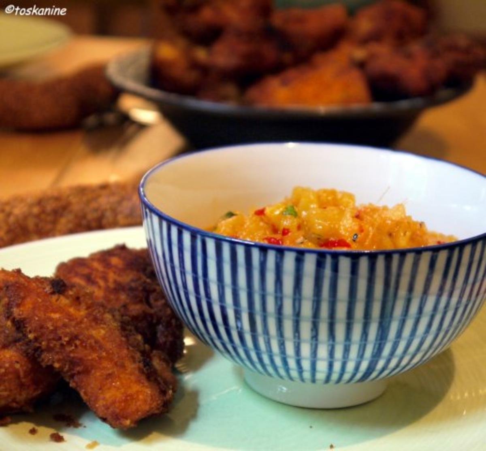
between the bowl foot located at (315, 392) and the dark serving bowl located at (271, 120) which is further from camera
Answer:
The dark serving bowl
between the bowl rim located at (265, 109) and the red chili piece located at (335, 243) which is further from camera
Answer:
The bowl rim
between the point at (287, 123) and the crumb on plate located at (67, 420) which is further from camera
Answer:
The point at (287, 123)
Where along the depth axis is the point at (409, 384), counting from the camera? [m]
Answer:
0.474m
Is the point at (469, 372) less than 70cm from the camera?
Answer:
Yep
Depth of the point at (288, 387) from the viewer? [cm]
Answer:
45.6cm
